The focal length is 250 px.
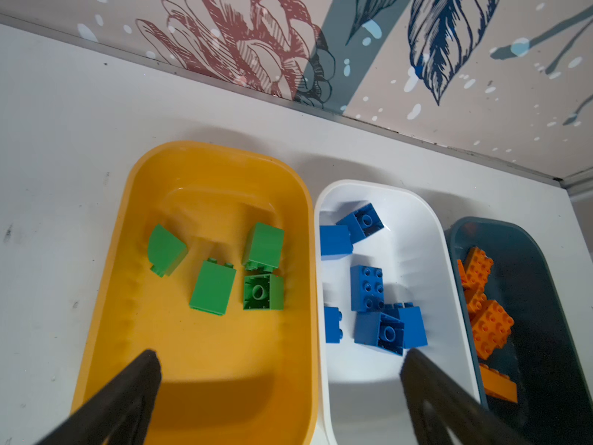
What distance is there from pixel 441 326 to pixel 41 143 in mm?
454

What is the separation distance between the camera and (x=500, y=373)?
317 millimetres

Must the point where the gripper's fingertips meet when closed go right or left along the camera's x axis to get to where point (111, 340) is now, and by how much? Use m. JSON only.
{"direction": "left", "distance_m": 0.132}

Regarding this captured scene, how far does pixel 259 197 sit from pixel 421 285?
0.712 ft

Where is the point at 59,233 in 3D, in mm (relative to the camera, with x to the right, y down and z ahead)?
(-220, 9, 216)

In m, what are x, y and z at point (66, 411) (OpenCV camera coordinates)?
(-0.181, 0.139, 0.187)

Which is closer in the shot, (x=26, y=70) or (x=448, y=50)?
(x=26, y=70)

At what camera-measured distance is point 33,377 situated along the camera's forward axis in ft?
0.606

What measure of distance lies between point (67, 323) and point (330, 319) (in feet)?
0.772

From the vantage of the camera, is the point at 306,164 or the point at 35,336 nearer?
the point at 35,336

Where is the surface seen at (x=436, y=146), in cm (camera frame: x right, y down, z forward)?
(26.0, -13.4, 48.6)

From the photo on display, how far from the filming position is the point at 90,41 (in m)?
0.300

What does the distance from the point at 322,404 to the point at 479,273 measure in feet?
1.009

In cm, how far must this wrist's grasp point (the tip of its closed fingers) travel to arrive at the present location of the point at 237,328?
16.9

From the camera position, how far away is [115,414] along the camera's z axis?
0.068 m

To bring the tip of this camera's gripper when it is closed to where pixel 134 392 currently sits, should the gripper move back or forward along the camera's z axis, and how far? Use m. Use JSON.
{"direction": "back", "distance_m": 0.018}

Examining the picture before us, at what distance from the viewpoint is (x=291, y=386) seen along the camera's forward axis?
8.94 inches

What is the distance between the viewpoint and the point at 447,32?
0.319 metres

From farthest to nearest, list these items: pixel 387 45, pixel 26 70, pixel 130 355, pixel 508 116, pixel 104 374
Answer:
pixel 508 116, pixel 387 45, pixel 26 70, pixel 130 355, pixel 104 374

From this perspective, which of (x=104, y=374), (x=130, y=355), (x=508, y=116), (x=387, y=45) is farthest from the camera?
(x=508, y=116)

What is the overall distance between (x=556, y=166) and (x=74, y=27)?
34.35 inches

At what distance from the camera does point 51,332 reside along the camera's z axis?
196mm

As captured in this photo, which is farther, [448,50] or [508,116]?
[508,116]

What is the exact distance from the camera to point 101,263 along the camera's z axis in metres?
0.222

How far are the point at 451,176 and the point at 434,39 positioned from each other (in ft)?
0.672

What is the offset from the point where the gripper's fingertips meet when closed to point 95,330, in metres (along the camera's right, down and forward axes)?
(-0.126, 0.018, 0.062)

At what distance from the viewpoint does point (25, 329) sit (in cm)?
19.0
